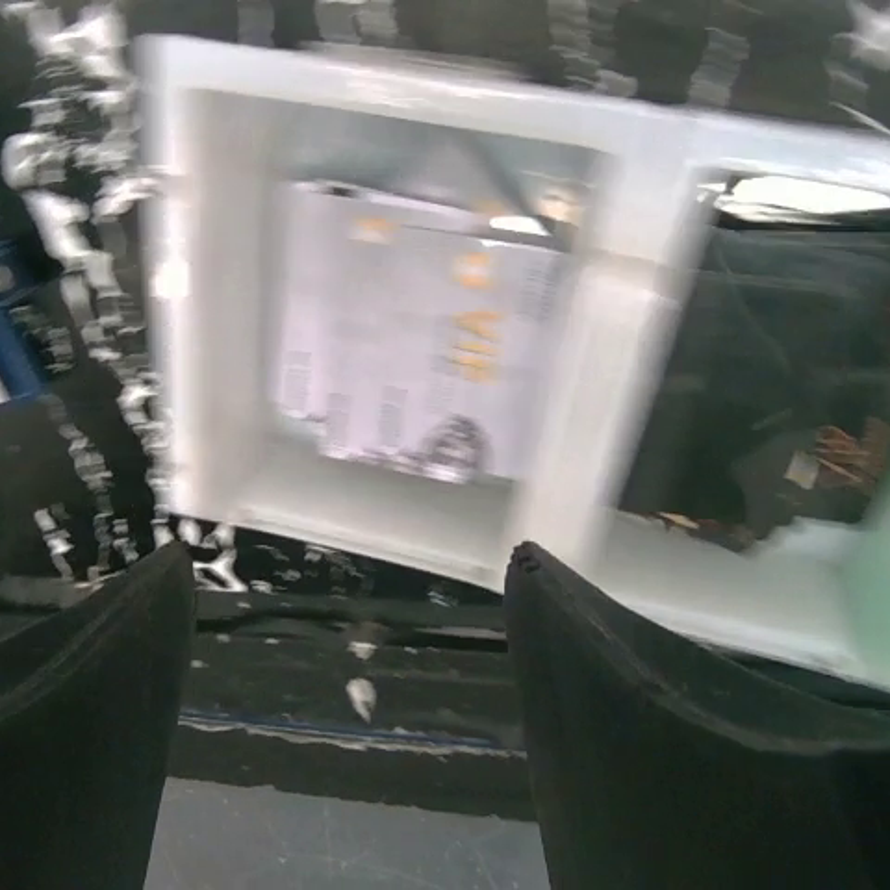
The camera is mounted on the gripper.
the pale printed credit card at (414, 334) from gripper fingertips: 14.1 cm.
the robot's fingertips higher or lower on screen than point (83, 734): Higher.
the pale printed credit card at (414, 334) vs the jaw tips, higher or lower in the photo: Higher.
